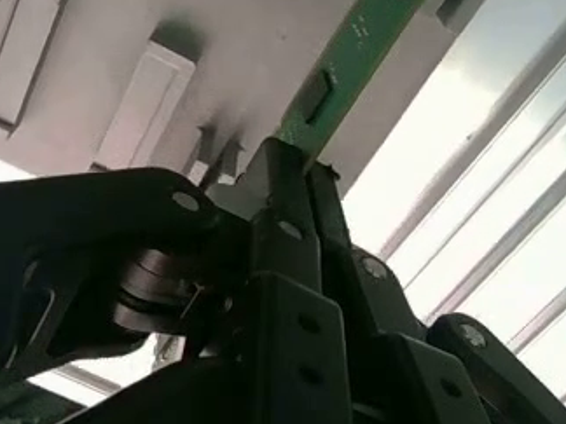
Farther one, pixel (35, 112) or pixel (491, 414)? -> Pixel (35, 112) is the farther one.
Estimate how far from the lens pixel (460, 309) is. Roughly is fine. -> Looks like 12 inches.
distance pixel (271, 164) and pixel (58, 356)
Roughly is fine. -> About 3 inches apart.
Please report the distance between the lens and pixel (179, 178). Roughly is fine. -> Looks like 5 inches.
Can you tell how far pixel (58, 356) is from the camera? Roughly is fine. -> It's 4 inches away.
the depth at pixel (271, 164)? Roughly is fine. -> The depth is 6 inches.
